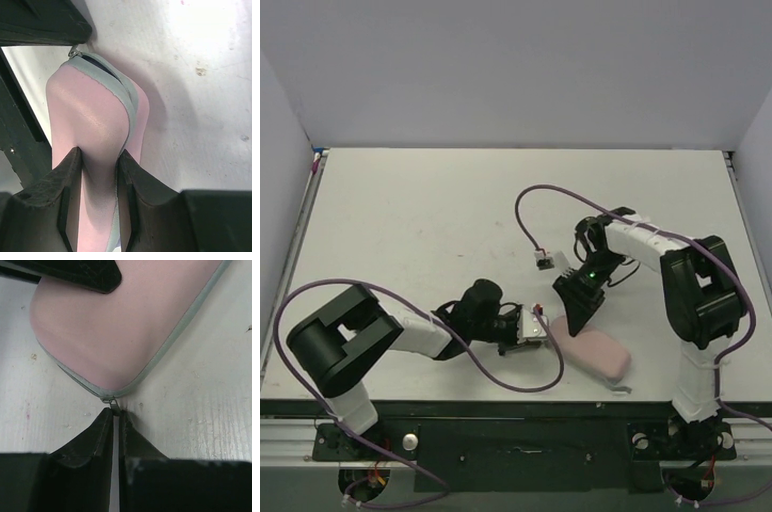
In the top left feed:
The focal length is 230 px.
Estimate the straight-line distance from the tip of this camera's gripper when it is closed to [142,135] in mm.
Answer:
34

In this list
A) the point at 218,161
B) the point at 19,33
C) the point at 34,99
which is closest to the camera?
the point at 19,33

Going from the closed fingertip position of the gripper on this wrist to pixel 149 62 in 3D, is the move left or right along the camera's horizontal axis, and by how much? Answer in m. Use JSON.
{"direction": "right", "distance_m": 0.032}

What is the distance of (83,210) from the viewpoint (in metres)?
0.143

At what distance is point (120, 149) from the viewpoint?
11.9cm

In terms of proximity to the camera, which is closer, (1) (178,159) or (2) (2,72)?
(1) (178,159)

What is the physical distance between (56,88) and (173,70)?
0.069 m

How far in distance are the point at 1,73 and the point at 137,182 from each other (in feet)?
0.796

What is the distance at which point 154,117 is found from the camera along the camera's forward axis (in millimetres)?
159

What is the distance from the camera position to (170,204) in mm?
42

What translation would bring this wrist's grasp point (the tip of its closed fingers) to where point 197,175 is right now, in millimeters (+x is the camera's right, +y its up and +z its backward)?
(66, -16, -13)

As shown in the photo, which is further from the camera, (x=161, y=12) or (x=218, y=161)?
(x=218, y=161)

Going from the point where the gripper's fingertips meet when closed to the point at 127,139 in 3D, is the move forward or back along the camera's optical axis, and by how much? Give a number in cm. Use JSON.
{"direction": "back", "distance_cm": 2.9}

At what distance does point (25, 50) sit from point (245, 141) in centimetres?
19.5

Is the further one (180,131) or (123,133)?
(180,131)

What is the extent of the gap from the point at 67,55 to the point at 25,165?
0.230 m

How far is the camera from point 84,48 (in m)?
0.164

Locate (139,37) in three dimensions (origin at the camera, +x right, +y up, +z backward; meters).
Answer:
(0.008, 0.052, -0.136)

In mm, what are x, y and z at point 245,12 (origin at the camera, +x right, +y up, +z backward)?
(52, 49, -103)

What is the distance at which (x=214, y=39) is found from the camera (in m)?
0.115

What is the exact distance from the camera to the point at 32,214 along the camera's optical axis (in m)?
0.042

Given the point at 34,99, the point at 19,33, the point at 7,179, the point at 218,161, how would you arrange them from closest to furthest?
the point at 19,33, the point at 218,161, the point at 34,99, the point at 7,179

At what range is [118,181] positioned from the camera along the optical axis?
0.405 ft

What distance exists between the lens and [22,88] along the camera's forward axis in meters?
0.243

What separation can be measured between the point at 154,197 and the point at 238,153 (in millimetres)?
85

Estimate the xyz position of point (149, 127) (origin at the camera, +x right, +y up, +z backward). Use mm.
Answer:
(17, -1, -165)

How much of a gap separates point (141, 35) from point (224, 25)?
0.045 meters
